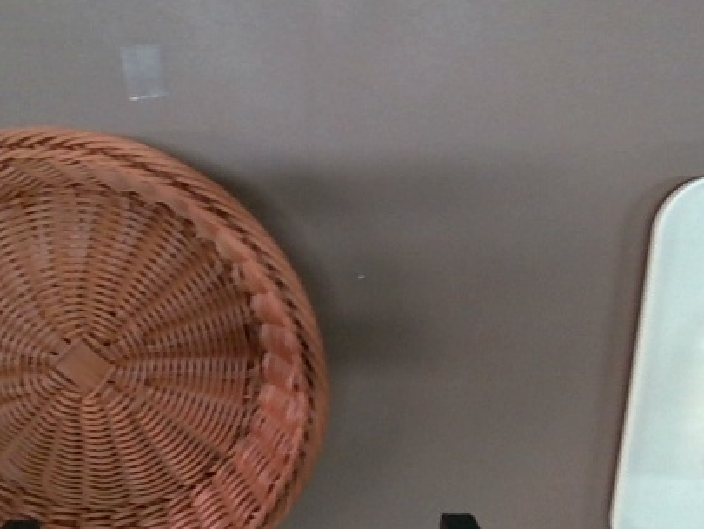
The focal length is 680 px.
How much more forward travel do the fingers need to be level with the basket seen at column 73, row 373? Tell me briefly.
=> About 257 millimetres.
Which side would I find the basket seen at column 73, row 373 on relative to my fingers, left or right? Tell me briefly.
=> Left for the basket seen at column 73, row 373.
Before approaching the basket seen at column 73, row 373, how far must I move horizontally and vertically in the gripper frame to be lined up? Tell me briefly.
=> Shift 121 millimetres to the left and 50 millimetres down.
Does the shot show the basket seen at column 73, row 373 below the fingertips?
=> No.
